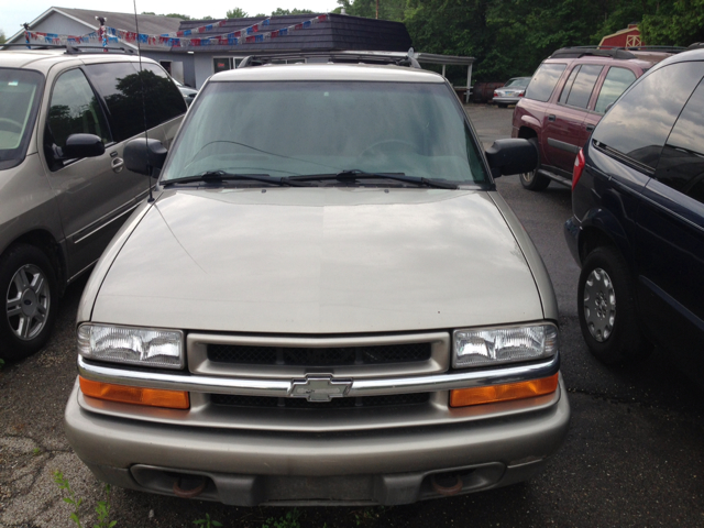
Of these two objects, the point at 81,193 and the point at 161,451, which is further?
the point at 81,193

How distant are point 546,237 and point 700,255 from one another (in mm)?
4156

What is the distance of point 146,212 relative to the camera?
2.75m

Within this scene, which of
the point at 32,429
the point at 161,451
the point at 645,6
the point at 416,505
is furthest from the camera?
the point at 645,6

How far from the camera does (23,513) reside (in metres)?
2.54

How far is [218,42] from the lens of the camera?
29.4 metres

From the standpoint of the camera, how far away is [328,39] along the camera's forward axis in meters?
27.0

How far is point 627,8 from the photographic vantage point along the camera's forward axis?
33719mm

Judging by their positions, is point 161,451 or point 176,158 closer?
point 161,451

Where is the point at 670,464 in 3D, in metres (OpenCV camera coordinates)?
(1.60, 1.01, 2.90)

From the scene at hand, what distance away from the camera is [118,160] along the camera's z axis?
4.92 metres

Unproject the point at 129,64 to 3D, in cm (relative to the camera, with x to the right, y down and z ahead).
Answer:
(-224, -201, 584)

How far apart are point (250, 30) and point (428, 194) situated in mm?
28707

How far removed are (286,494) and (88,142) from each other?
10.2 ft

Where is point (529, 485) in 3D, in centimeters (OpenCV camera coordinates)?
(83, 104, 271)

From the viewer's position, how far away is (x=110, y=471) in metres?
2.05

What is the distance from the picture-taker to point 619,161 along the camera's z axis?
363 centimetres

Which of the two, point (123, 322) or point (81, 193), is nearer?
point (123, 322)

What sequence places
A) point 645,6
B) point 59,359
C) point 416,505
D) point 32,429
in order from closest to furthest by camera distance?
point 416,505
point 32,429
point 59,359
point 645,6

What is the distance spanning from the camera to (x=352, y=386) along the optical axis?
1951 millimetres

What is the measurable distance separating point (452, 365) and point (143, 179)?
166 inches

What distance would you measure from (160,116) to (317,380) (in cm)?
486

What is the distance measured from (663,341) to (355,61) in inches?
124
